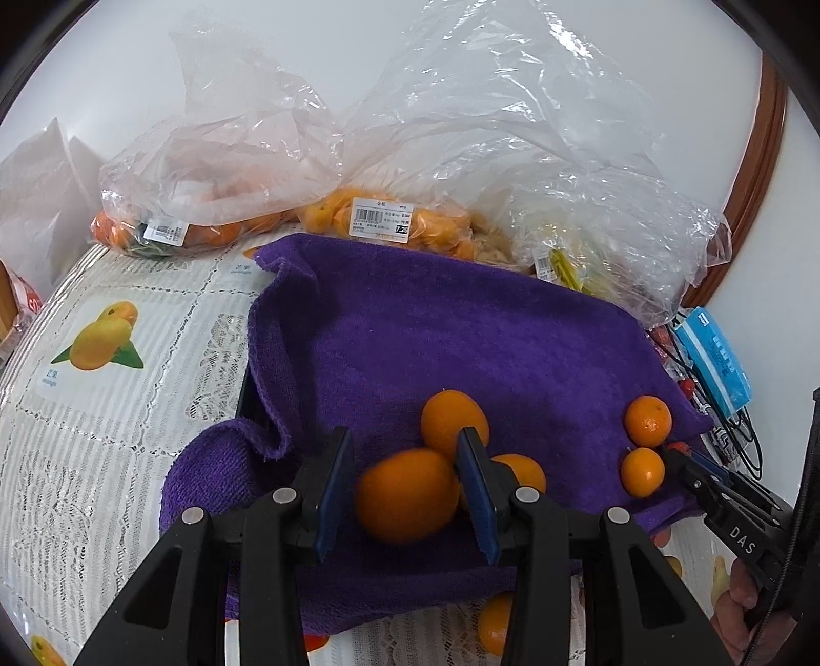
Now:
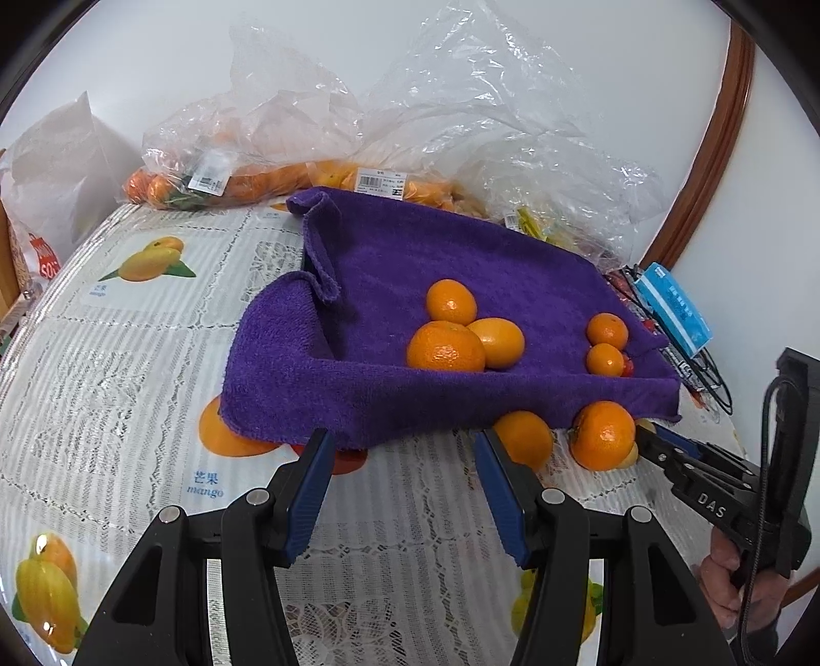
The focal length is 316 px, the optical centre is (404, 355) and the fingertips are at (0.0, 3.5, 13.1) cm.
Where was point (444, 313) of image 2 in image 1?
[442, 442]
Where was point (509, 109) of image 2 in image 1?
[553, 128]
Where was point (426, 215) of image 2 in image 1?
[435, 267]
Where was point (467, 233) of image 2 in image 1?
[488, 289]
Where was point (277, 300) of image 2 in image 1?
[200, 470]
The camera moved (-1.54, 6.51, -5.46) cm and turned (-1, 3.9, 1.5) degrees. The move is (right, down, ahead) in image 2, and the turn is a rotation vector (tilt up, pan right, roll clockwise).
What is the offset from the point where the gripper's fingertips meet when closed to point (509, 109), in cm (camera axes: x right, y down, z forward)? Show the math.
Match in image 1: (553, 128)
Lens distortion: too large to triangulate
Depth by eye ≈ 15.7 cm
Right of the camera ≈ 7.1 cm
Down from the camera ≈ -16.8 cm
Offset = (right, down, depth) - fingertips = (7.1, -16.8, 15.7) - (0.0, 3.5, 13.1) = (7.1, -20.3, 2.6) cm
Is that point where the fingertips would close? no
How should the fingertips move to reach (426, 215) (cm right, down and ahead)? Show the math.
Match in image 1: (435, 267)
Lens distortion: too large to triangulate
Depth by eye ≈ 27.9 cm
Right of the camera ≈ 2.1 cm
Down from the camera ≈ -13.4 cm
Offset = (right, down, depth) - fingertips = (2.1, -13.4, 27.9) - (0.0, 3.5, 13.1) = (2.1, -16.9, 14.8) cm
Is that point where the fingertips would close? no
